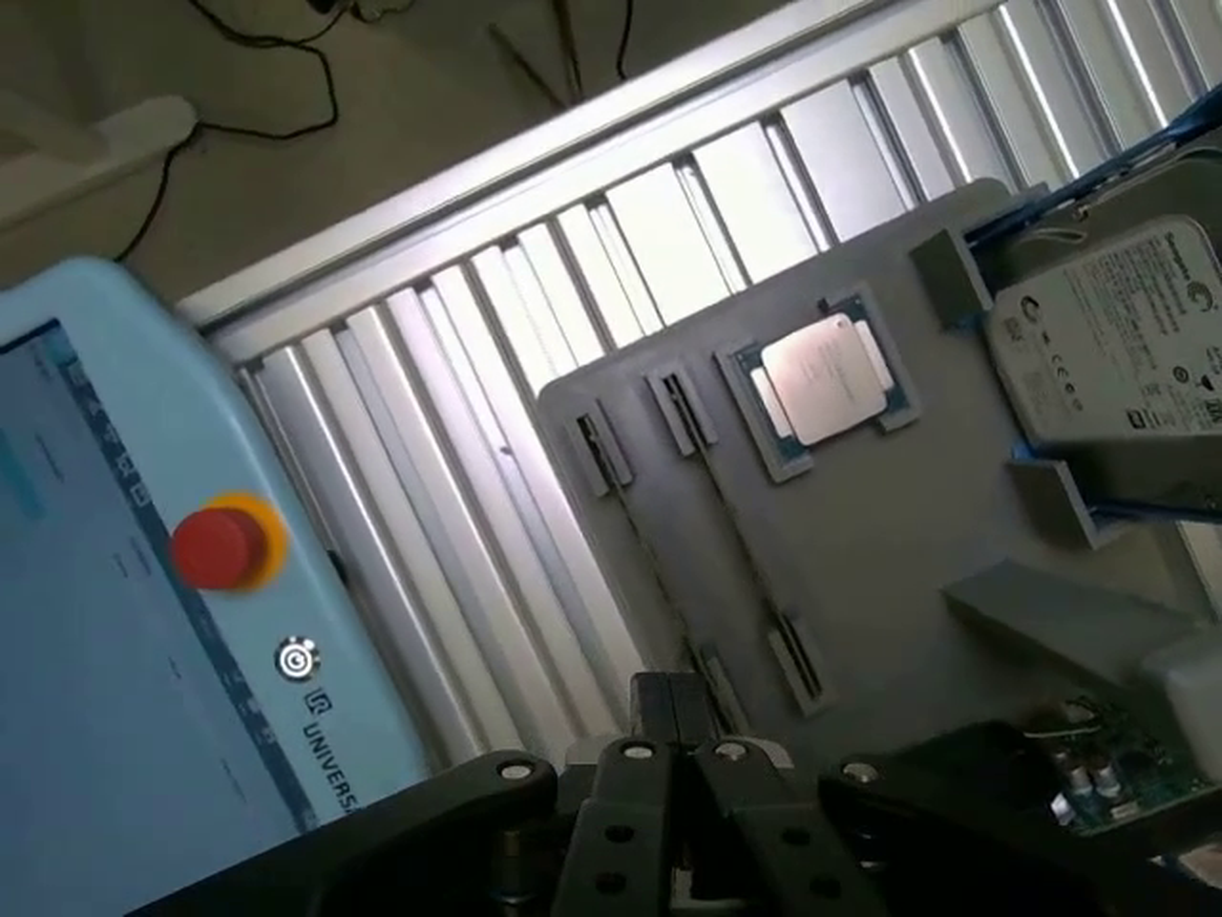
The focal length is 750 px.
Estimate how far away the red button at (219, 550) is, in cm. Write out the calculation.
True span ≈ 2.8 cm
Opposite edges: (219, 509), (219, 589)
Span in the image = 589 − 509 = 80 px
Depth = focal length × true span ÷ span in the image = 750 × 2.8 ÷ 80 = 26.2 cm
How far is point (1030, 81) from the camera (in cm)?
30.6
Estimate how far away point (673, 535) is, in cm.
30.8
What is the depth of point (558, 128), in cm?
31.1
